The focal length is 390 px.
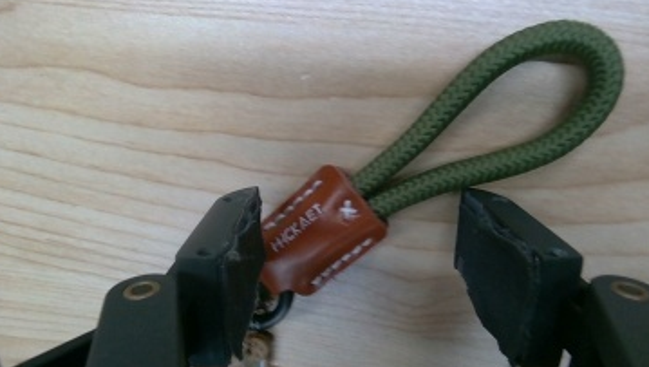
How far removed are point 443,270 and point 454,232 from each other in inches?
0.48

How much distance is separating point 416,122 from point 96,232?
0.107 metres

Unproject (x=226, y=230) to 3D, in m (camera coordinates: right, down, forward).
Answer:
(-0.019, 0.009, 0.075)

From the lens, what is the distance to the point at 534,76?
0.097 meters

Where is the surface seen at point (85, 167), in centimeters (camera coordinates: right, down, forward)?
(-7.4, -0.5, 12.3)

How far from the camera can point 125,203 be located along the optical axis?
12.4 centimetres

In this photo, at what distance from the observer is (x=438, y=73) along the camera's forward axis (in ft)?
0.328

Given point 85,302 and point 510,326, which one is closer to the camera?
point 510,326

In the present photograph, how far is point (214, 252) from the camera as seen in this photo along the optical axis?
0.068 m

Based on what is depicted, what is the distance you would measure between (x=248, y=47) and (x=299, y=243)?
0.176ft

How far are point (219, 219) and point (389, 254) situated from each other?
0.055 m

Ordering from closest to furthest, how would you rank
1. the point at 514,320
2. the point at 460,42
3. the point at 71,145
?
the point at 514,320
the point at 460,42
the point at 71,145

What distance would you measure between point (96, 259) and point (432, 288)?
0.110 meters

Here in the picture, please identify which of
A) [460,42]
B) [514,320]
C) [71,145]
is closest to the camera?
[514,320]

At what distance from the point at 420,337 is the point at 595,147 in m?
0.072

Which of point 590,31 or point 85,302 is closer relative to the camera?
point 590,31

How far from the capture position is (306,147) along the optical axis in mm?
110

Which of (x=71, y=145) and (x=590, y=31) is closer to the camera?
(x=590, y=31)

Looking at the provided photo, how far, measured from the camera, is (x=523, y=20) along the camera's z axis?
9.4 centimetres

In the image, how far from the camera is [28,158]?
125 mm

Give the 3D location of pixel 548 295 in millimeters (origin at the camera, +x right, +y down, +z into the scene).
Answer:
(38, 19, 66)

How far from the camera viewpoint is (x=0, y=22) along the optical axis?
0.115m

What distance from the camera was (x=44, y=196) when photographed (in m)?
0.128
